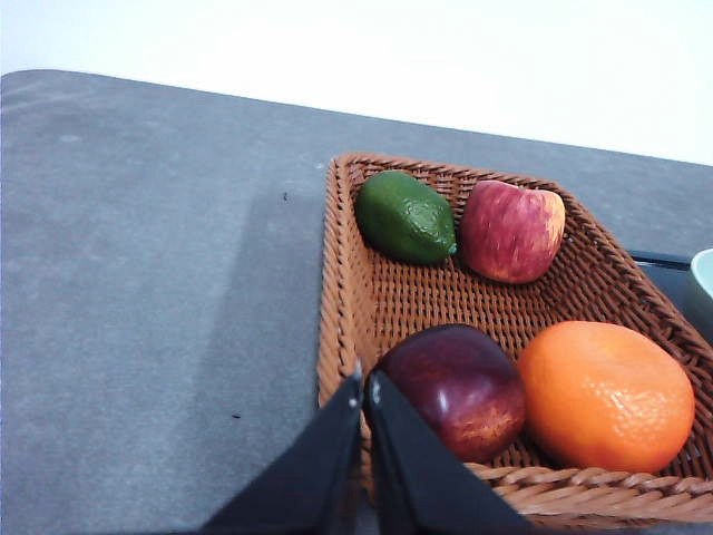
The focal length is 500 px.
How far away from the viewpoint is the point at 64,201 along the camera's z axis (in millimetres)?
388

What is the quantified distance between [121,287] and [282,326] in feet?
0.341

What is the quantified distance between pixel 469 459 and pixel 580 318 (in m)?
0.167

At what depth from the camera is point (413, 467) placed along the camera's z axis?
8.4 centimetres

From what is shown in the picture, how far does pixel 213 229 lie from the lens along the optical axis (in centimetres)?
39.2

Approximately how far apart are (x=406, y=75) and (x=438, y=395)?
0.570 metres

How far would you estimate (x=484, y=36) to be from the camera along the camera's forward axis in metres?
0.657

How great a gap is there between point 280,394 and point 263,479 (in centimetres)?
19.3

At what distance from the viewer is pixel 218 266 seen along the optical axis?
352 mm

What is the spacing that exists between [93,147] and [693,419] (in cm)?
50.3

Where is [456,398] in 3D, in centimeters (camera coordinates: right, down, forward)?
(3.3, 5.1, 19.8)

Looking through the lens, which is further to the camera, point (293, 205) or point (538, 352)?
point (293, 205)

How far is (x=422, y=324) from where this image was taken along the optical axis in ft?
1.057

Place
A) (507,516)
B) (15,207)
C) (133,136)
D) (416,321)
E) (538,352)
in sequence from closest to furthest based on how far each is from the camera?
(507,516) < (538,352) < (416,321) < (15,207) < (133,136)

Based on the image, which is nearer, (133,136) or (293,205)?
(293,205)

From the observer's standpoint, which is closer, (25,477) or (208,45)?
(25,477)

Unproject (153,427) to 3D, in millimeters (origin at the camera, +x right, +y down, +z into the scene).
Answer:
(-102, 75, 239)

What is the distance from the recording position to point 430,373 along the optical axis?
202 mm

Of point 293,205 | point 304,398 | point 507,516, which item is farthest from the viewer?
point 293,205

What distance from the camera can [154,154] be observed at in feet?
1.585

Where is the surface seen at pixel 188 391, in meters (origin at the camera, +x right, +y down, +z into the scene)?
(-0.093, 0.064, 0.260)

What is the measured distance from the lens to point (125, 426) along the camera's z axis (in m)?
0.237

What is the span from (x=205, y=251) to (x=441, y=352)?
220 millimetres
